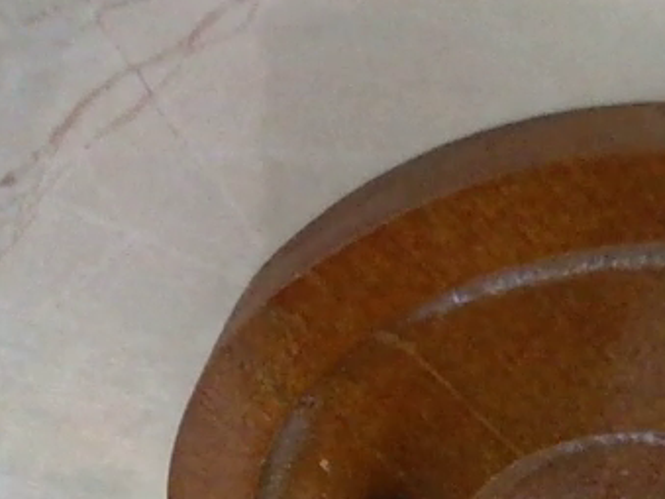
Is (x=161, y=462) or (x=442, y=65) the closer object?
(x=442, y=65)

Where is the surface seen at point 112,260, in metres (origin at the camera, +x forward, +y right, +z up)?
(0.089, -0.025, -0.001)

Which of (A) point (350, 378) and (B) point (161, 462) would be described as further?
(B) point (161, 462)

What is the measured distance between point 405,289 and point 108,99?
0.117 feet

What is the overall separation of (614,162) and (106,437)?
7.4cm

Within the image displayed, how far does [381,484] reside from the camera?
0.09 m

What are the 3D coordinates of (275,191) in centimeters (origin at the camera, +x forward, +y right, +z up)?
(8.2, -0.6, 0.6)

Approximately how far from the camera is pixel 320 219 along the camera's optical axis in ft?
0.27

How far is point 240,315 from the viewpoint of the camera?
8.5cm

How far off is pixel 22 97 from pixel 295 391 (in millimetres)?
42

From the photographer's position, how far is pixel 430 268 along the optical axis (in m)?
0.07

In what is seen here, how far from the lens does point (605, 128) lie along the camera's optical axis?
0.226 ft

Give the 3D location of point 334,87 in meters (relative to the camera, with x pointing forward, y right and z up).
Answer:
(0.075, 0.000, 0.016)

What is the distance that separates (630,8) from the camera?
0.220ft

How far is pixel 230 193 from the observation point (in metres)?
0.08

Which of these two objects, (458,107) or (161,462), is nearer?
(458,107)

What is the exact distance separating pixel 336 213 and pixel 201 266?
18mm

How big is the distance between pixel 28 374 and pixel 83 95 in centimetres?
4.0

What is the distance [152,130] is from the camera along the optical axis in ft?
0.27

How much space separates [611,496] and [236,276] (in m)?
0.05

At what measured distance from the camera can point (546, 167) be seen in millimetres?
68
